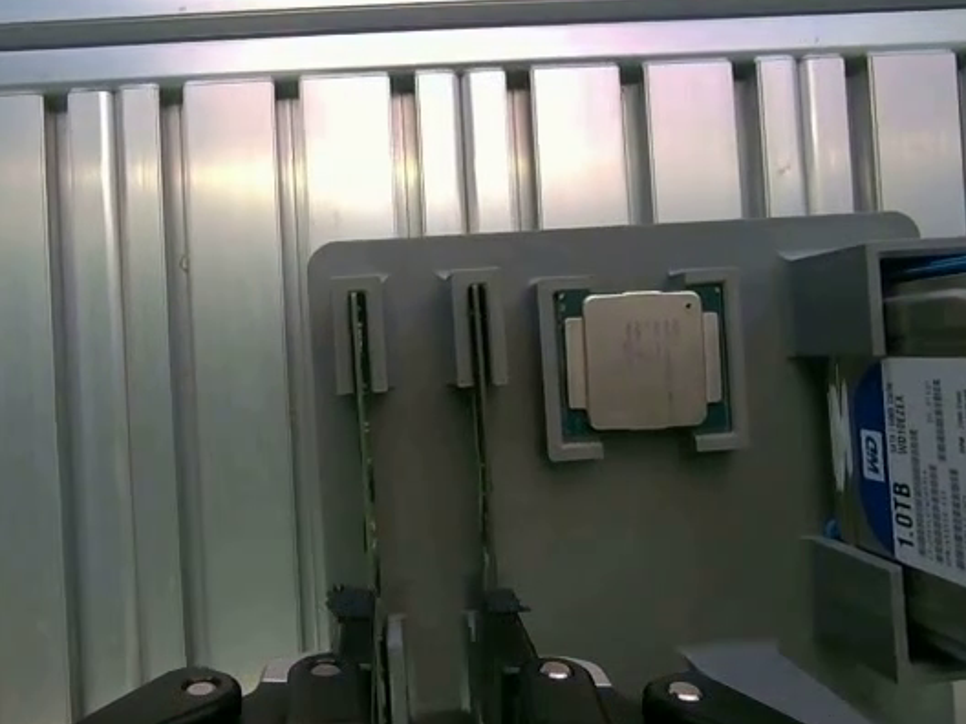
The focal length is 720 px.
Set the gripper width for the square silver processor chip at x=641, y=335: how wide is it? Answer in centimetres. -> 3.8
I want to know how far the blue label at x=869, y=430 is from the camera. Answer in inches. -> 8.4
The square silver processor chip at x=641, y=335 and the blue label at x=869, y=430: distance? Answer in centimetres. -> 7.2
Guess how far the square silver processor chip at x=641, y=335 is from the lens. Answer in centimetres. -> 22.6
